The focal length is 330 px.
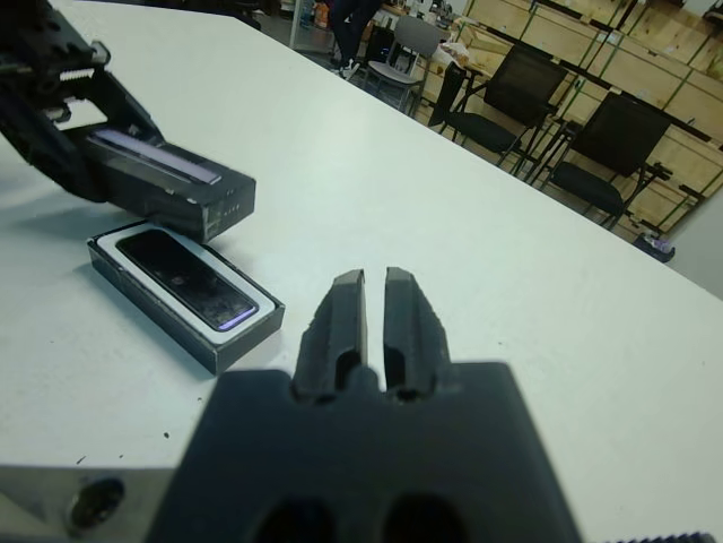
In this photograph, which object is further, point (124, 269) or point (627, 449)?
point (627, 449)

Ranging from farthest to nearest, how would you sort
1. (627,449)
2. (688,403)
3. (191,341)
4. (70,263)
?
(688,403), (627,449), (70,263), (191,341)

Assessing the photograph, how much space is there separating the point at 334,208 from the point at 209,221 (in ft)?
0.48

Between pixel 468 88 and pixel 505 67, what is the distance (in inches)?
12.02

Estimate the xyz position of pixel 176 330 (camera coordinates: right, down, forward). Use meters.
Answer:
(-0.102, 0.021, 0.175)

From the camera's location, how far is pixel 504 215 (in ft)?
1.48

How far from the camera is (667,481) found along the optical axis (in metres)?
0.22

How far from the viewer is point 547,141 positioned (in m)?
2.34

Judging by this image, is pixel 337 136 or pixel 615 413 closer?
pixel 615 413

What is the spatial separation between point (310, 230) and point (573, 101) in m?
2.86

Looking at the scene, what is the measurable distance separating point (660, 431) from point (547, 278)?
167 mm

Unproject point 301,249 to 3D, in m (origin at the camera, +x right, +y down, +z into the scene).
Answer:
(-0.058, -0.033, 0.269)

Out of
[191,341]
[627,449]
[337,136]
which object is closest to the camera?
[191,341]

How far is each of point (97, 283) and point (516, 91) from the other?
2.72 m

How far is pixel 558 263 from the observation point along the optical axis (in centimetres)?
40.0

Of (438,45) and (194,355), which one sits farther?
(438,45)

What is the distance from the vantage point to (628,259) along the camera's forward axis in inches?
19.06

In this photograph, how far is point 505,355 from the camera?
0.841 ft

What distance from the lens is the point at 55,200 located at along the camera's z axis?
0.734ft

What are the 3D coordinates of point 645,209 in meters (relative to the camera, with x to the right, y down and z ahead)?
(1.867, -0.551, 2.274)

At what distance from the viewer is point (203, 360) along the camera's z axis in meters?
0.17

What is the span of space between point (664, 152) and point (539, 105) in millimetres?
850

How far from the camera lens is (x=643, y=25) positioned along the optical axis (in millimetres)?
2001
